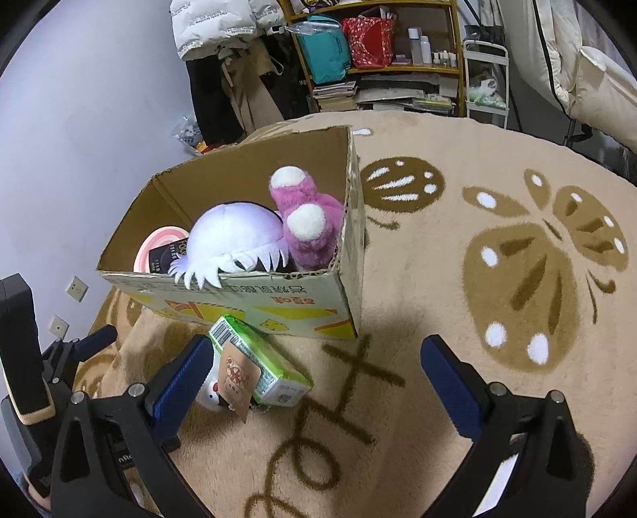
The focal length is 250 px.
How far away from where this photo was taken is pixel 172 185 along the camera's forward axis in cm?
26.2

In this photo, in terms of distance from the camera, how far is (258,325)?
0.197 metres

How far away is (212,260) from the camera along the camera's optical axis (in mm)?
126

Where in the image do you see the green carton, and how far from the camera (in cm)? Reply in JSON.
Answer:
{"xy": [258, 360], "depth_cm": 14.9}

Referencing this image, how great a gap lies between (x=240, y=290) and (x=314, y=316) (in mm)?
51

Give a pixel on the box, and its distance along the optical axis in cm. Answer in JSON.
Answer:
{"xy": [277, 303], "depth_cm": 14.7}

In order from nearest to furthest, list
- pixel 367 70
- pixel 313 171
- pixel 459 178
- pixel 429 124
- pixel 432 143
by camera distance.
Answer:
pixel 313 171
pixel 459 178
pixel 432 143
pixel 429 124
pixel 367 70

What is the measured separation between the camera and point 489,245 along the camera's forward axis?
209mm

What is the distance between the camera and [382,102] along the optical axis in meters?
0.936

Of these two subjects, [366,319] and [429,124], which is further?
[429,124]

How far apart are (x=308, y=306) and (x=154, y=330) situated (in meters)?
0.228

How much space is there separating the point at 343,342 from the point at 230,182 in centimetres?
20.3

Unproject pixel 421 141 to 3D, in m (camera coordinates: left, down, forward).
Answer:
(-0.166, -0.191, 0.344)

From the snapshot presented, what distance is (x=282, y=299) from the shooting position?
0.461ft

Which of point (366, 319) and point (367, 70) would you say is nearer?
point (366, 319)

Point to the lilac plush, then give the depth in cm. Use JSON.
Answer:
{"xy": [238, 236], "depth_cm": 13.1}

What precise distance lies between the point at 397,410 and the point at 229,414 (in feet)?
0.463

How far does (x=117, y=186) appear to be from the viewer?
79.9cm

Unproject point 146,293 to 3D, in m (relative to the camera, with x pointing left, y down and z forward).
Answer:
(0.157, 0.030, 0.184)

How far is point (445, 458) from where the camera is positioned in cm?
11.8
